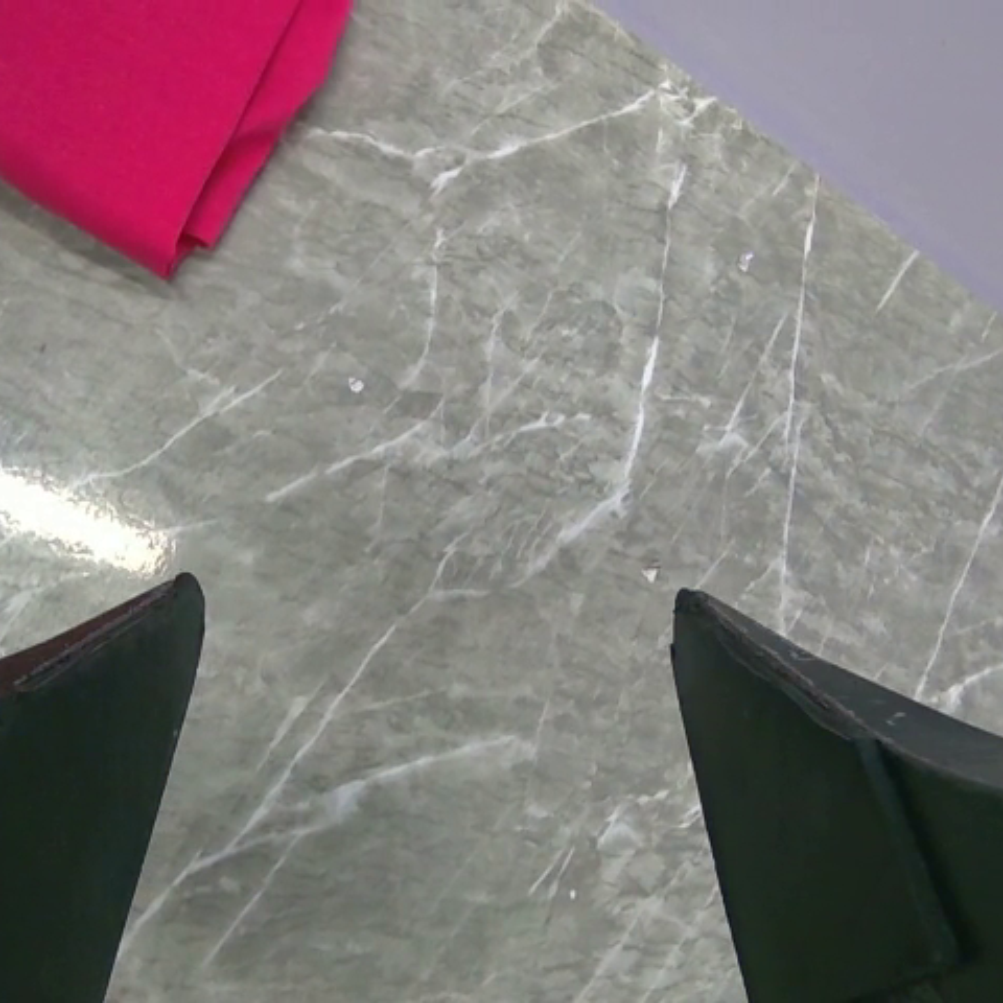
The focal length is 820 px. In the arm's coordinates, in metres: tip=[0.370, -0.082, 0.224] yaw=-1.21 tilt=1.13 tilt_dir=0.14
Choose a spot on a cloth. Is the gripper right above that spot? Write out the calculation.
Cloth: pixel (132, 113)
Where the gripper would land: (236, 636)
Error right in the picture ≈ -0.060 m
Error up in the picture ≈ 0.192 m
Picture right, in the arm's axes = (cos(yaw), sin(yaw)) = (cos(-1.21), sin(-1.21)) = (0.353, -0.936)
Picture up, in the arm's axes = (-sin(yaw), cos(yaw)) = (0.936, 0.353)
Move = error right × picture right + error up × picture up = -0.060 × (0.353, -0.936) + 0.192 × (0.936, 0.353) = (0.159, 0.124) m
New position = tip + move = (0.370, -0.082) + (0.159, 0.124) = (0.529, 0.042) m
Length of the move = √(0.159² + 0.124²) = 0.202 m
Lined up (within 0.02 m)? 0.202 ≥ 0.02, so no
